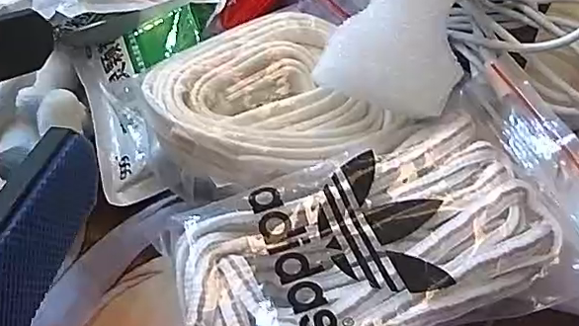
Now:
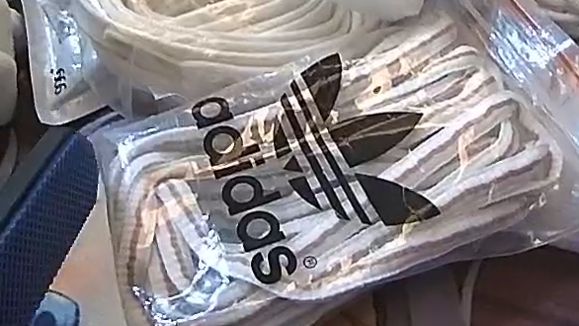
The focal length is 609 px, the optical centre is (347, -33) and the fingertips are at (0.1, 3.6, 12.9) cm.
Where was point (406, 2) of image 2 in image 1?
[431, 105]
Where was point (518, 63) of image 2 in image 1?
[527, 154]
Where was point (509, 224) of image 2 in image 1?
[515, 291]
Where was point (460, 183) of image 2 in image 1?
[474, 257]
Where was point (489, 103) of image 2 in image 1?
[500, 190]
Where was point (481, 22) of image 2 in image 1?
[496, 118]
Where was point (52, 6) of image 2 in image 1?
[116, 101]
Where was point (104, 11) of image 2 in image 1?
[169, 112]
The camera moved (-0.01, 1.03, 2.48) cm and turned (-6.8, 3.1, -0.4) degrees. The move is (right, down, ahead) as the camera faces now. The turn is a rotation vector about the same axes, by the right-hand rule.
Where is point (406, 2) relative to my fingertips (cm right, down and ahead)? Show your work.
In image 1: (431, 105)
Lens distortion: too large to triangulate
Depth ≈ 14.5 cm
Right of the camera = (x - centre x) × depth / focal length = (406 - 347) × 14.5 / 609 = 1.4 cm
Down from the camera = (y - centre y) × depth / focal length = (2 - (-33)) × 14.5 / 609 = 0.8 cm
From the fingertips = (right, down, depth) - fingertips = (1.4, 0.8, 14.5) - (0.1, 3.6, 12.9) = (1.3, -2.8, 1.6) cm
Would the fingertips close on that exact spot? no
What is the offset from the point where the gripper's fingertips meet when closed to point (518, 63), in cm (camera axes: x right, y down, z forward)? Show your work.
In image 1: (527, 154)
Lens distortion: too large to triangulate
Depth ≈ 14.1 cm
Right of the camera ≈ 4.1 cm
Down from the camera ≈ 2.3 cm
From the fingertips = (right, down, depth) - fingertips = (4.1, 2.3, 14.1) - (0.1, 3.6, 12.9) = (4.0, -1.3, 1.2) cm
Would the fingertips close on that exact spot? maybe
